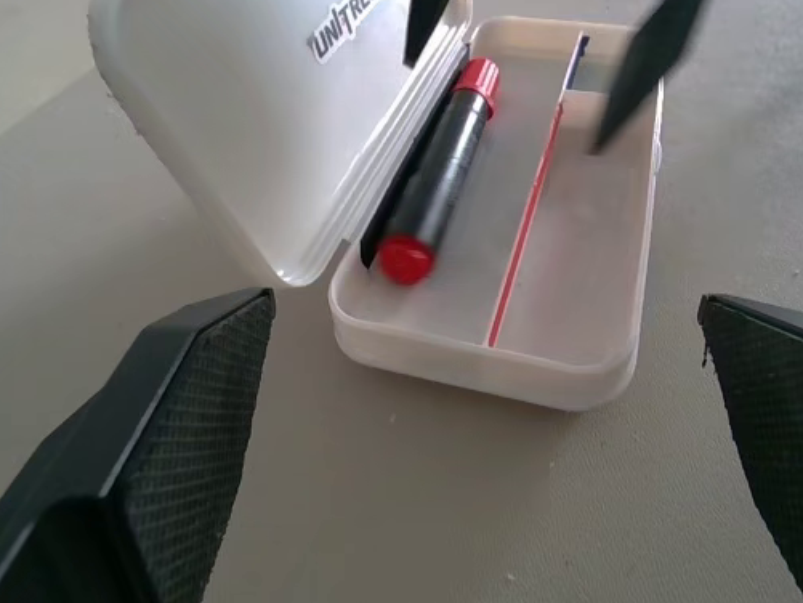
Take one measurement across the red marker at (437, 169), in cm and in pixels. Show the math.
True span ≈ 1.8 cm
Opposite edges: (417, 161), (463, 180)
Span in the image = sqrt((463 - 417)^2 + (180 - 161)^2) = 50 px
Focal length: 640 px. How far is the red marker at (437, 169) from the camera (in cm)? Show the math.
Distance = focal length * true span / span in the image = 640 * 1.8 / 50 = 23.0 cm
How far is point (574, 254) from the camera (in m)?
0.206
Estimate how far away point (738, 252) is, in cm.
19.9
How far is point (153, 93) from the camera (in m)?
0.143
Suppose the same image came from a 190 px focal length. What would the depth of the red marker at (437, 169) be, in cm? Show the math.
Distance = focal length * true span / span in the image = 190 * 1.8 / 50 = 6.8 cm
